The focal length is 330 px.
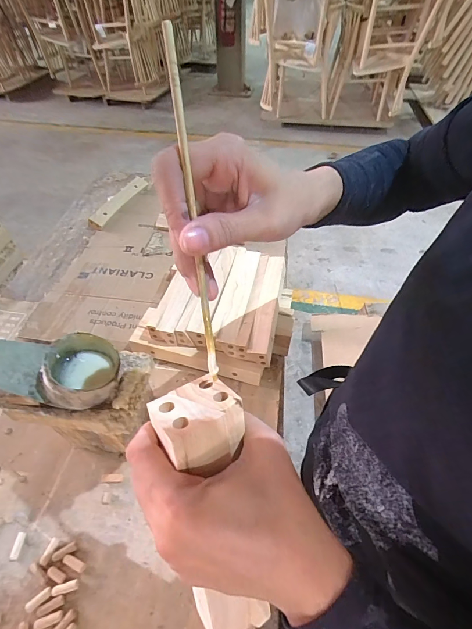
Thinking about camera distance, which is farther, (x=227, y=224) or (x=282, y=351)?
(x=282, y=351)

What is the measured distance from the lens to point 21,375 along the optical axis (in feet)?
1.272

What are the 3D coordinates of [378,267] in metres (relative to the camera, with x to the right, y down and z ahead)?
(0.804, -0.267, 1.835)

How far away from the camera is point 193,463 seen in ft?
0.631

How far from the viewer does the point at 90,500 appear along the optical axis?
1.553ft

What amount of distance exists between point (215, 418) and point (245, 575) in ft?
0.269

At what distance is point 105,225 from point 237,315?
0.526 metres

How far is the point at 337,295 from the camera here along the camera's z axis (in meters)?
1.809

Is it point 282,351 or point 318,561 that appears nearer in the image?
point 318,561

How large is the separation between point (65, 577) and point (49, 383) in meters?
0.261

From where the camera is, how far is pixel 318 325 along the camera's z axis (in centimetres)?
152.6

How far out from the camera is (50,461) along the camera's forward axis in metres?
0.504

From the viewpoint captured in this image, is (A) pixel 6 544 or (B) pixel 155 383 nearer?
(A) pixel 6 544

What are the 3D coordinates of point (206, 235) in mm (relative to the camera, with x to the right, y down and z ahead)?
(-17, -44, 184)

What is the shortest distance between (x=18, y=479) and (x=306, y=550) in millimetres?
496

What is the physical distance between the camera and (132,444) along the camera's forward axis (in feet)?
0.648

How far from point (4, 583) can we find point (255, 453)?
0.453m

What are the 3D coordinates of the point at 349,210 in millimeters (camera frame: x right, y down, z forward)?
(108, -99, 310)

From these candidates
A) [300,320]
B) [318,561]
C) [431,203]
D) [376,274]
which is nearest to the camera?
[318,561]

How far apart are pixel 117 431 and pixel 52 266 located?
0.556 m

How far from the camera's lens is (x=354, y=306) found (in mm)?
1702

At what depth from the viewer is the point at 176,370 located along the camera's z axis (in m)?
0.607

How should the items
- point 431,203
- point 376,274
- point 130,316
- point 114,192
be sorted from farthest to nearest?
point 376,274 → point 114,192 → point 130,316 → point 431,203
